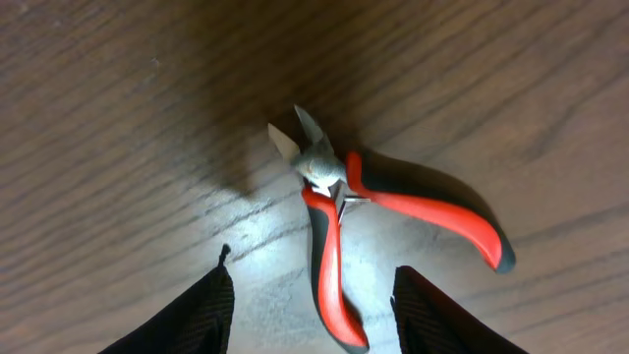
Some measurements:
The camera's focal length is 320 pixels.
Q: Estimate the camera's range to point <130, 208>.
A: Depth: 12.0 centimetres.
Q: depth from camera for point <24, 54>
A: Maybe 10.0 centimetres.
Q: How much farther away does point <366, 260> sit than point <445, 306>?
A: About 6.6 centimetres further away.
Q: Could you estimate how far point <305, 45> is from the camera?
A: I'd estimate 10.4 centimetres.
